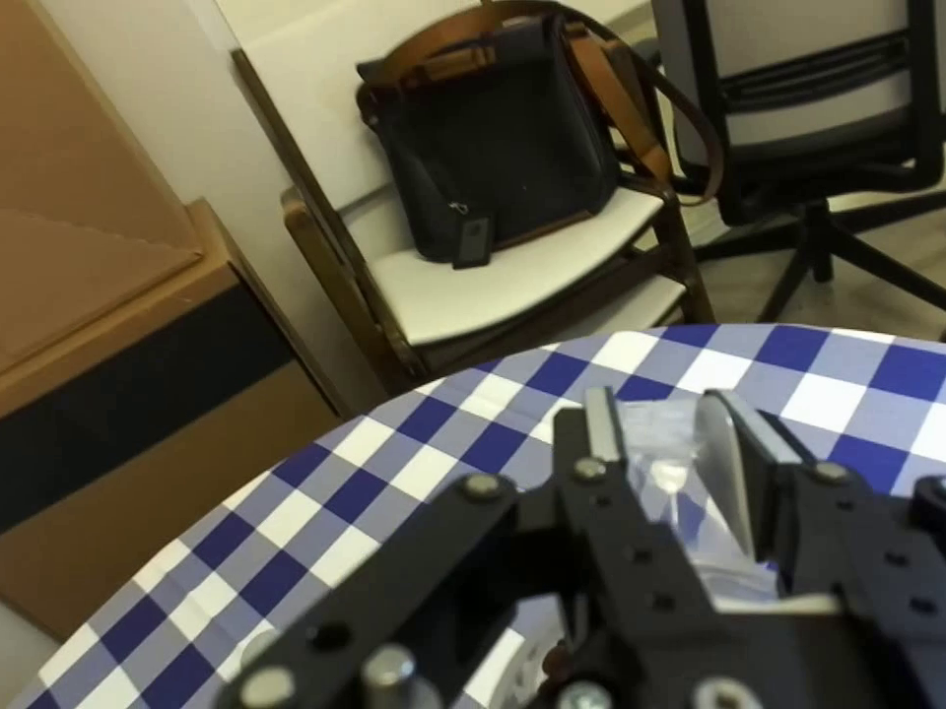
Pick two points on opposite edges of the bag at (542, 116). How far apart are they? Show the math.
Real size ≈ 50.2 cm
Edge pixels: (389, 161), (666, 80)
Apparent size = √((666 − 389)² + (161 − 80)²) = 289 px
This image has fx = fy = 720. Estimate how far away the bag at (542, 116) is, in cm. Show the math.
Distance = focal length × real size ÷ apparent size = 720 × 50.2 ÷ 289 = 125.1 cm
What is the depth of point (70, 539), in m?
1.125
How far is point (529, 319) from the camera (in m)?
1.060
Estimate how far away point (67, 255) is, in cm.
103.1
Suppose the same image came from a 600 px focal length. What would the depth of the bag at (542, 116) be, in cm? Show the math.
Distance = focal length × real size ÷ apparent size = 600 × 50.2 ÷ 289 = 104.2 cm
